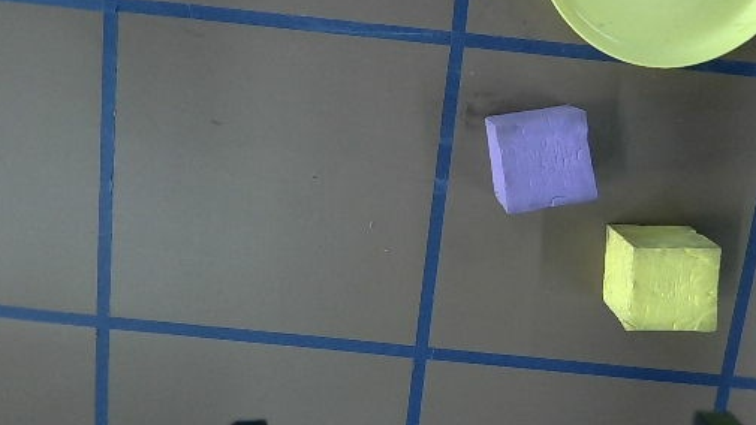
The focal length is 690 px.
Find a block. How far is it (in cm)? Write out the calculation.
Pixel: (662, 270)
Opposite edges: (605, 276), (717, 279)
Apparent size = sqrt((717 - 605)^2 + (279 - 276)^2) = 112 px
Real size: about 7.7 cm
Distance = focal length * real size / apparent size = 690 * 7.7 / 112 = 47.4 cm
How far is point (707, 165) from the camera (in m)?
0.510
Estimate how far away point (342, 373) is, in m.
0.543
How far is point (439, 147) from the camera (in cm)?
50.7
